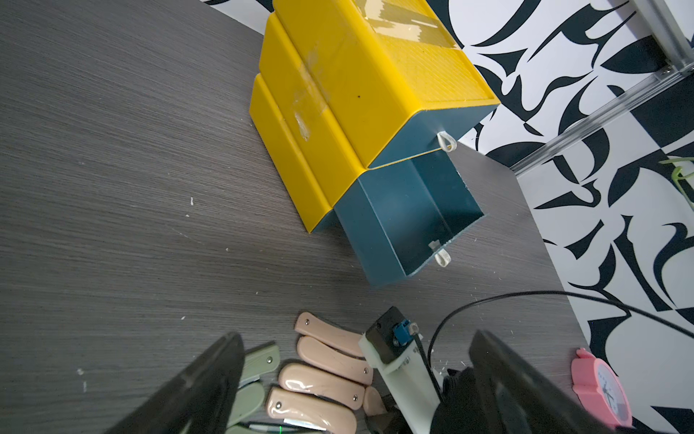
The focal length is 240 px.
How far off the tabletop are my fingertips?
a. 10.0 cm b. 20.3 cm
b
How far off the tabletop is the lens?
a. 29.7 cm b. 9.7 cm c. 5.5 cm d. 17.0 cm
a
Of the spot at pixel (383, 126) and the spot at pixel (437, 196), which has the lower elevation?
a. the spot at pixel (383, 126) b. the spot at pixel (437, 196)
b
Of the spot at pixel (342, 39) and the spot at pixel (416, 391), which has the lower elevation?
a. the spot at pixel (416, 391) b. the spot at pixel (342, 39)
a
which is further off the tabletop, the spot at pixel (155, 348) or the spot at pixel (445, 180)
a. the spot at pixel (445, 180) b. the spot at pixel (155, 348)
a
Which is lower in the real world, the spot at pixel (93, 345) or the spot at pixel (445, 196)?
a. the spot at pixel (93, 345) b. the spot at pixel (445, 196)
a
